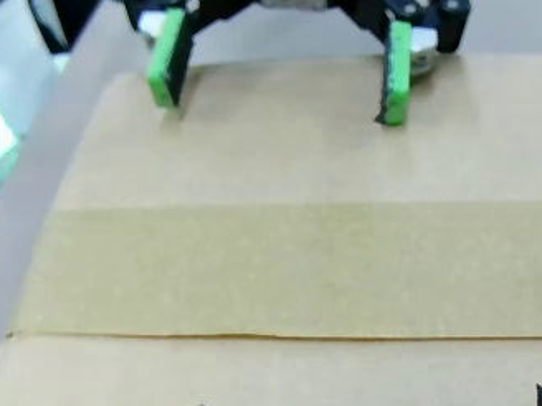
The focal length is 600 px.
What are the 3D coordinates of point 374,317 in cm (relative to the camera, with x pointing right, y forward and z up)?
(2.9, 16.9, -3.3)

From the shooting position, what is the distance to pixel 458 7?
234mm

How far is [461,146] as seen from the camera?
0.726 feet

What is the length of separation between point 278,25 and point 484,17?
176mm

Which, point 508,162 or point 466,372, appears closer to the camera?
point 466,372

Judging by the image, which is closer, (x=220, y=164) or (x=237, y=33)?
(x=220, y=164)

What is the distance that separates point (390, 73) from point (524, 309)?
0.10 meters

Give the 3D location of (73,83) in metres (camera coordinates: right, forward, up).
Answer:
(-0.167, 0.487, 0.103)

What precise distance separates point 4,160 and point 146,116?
460 millimetres

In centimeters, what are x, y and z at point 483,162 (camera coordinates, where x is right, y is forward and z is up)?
(7.8, 21.4, 1.6)

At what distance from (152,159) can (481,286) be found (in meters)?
0.13

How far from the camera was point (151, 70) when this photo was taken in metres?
0.23

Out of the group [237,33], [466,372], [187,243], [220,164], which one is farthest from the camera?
[237,33]

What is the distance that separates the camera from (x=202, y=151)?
9.34 inches

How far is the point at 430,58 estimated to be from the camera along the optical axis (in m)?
0.24

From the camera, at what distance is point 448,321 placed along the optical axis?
0.544 ft

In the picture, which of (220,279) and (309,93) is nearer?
(220,279)

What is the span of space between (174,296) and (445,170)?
0.347 ft

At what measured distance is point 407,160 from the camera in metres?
0.22

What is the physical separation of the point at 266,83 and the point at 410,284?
0.403ft

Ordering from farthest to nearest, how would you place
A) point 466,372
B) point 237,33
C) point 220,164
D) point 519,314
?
point 237,33
point 220,164
point 519,314
point 466,372

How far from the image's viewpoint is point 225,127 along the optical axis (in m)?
0.24

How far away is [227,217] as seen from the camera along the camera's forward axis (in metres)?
0.21
